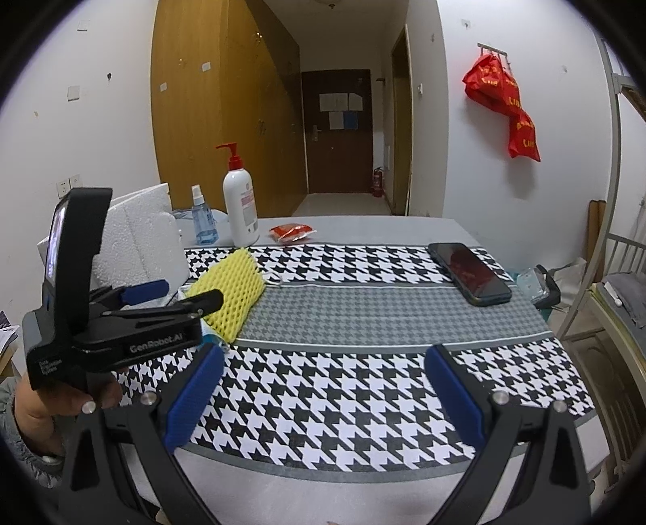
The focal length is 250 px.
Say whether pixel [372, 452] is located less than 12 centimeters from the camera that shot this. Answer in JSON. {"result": false}
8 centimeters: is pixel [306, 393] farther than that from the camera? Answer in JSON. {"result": true}
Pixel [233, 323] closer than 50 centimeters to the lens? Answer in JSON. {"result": true}
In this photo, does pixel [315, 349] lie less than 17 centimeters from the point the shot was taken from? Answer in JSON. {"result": false}
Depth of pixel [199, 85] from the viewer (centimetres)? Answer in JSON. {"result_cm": 105.2}
